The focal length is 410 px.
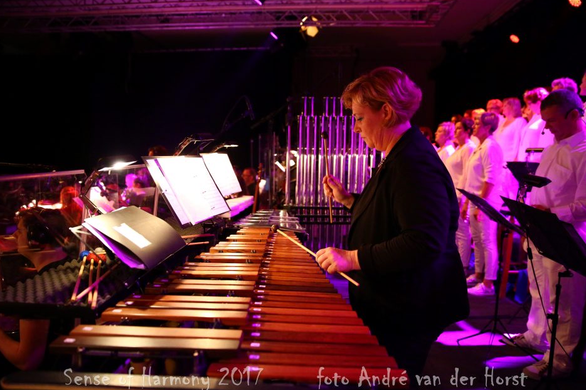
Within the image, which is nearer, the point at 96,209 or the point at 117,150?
the point at 96,209

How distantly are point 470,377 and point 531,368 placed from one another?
47cm

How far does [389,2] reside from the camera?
7209 mm

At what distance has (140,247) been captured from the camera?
5.57ft

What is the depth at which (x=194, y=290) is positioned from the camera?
178 cm

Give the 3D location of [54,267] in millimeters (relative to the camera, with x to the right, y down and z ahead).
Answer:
(-1055, 320, 1825)

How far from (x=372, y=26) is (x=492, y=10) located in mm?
2301

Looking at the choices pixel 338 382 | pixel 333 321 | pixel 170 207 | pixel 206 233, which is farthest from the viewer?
pixel 206 233

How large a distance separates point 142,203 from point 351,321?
7.72ft

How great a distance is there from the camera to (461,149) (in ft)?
19.8

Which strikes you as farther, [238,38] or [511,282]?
[238,38]

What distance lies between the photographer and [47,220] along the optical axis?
2.31 metres

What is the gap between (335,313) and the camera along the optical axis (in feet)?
5.45

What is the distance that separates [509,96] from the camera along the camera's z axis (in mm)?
6865

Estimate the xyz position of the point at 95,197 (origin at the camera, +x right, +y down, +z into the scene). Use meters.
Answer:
(-1.75, 0.02, 3.65)

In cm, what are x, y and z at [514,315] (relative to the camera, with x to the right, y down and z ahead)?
(234, 127, 432)

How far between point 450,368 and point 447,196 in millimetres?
2367

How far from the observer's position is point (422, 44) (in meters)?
10.4

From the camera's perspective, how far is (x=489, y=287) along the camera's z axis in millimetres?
5295

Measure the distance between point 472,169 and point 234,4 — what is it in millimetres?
5049

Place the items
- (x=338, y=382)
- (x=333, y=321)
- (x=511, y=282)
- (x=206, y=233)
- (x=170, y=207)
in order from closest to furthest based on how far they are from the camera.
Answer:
(x=338, y=382) → (x=333, y=321) → (x=170, y=207) → (x=206, y=233) → (x=511, y=282)

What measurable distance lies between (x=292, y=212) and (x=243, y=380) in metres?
4.79

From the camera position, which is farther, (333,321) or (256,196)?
(256,196)
